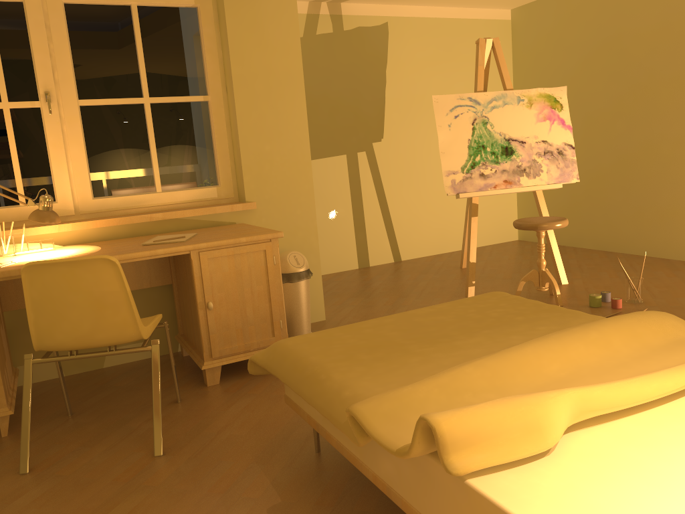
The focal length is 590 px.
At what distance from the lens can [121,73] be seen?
3.38m

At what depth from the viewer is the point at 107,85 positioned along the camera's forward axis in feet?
11.0

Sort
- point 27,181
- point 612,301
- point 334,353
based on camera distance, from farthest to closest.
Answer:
point 612,301 → point 27,181 → point 334,353

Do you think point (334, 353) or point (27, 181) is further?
point (27, 181)

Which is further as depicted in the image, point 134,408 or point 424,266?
point 424,266

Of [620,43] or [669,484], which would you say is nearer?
[669,484]

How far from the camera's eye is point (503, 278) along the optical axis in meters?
4.76

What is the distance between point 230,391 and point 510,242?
4306mm

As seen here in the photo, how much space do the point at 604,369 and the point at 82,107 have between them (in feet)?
9.73

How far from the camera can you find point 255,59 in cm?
356

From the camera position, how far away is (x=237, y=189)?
12.3 ft

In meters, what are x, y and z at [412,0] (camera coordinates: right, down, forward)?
(0.63, -2.33, 5.38)

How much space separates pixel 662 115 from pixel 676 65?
1.27ft

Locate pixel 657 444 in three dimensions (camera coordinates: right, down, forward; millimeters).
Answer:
(704, 420, 1326)

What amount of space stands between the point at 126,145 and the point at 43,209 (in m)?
0.82

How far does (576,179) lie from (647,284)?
0.90m

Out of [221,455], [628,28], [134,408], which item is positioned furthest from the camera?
[628,28]

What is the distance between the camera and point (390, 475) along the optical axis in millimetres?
1553

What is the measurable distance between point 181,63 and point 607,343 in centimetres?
284

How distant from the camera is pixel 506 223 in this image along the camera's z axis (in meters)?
6.41

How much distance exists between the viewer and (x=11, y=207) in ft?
10.4

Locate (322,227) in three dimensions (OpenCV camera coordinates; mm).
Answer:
(-187, -266, 5428)

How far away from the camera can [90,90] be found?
332cm
